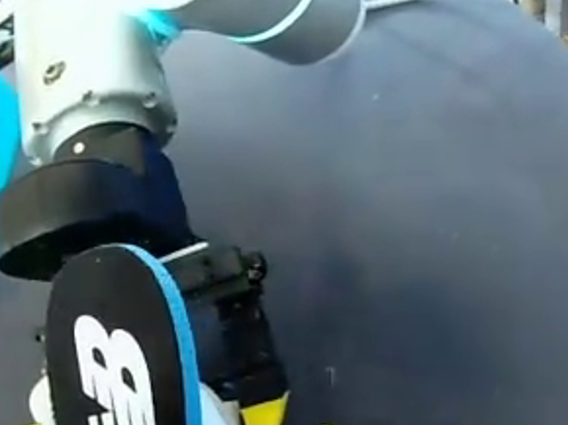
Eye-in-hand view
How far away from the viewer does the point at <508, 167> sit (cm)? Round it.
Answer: 27 cm.
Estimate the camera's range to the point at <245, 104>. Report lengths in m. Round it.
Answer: 0.37 m.
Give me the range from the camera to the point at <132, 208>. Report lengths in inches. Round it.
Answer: 6 in.
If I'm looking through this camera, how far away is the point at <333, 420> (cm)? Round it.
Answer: 20 cm.
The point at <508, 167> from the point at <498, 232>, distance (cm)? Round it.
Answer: 6 cm.
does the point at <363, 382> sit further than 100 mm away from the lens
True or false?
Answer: True.
